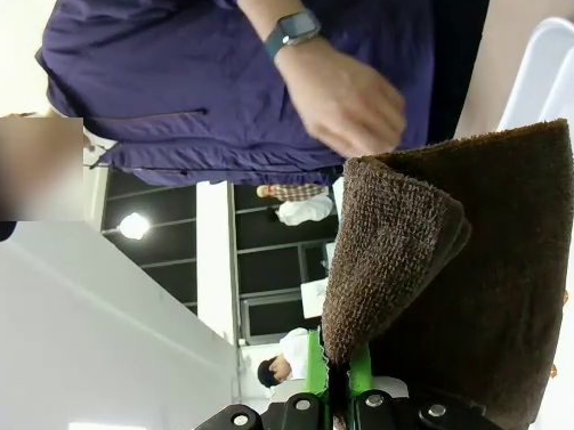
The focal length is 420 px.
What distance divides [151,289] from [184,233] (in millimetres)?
2602

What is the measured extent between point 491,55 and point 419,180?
1.012 feet

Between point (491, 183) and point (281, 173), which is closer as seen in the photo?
point (491, 183)

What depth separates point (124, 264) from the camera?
326.6 cm

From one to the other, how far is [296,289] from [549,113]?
631.1 cm

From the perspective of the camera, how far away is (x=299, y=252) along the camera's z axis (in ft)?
21.665

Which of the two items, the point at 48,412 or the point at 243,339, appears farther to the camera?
the point at 243,339

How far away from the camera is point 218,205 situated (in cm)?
643.8

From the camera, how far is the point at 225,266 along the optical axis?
616.4 centimetres

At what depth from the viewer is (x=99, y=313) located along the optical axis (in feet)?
8.879

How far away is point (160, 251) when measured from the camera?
241.86 inches

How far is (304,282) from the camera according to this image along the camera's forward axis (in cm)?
647.9

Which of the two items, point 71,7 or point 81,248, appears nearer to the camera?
point 71,7

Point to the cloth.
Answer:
(444,269)

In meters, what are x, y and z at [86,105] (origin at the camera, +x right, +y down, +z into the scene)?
(-0.288, -0.162, 0.542)

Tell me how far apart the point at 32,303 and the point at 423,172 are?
2437 mm

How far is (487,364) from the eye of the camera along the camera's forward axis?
0.132m

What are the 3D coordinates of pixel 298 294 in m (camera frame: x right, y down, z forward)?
(0.187, 1.244, 6.423)
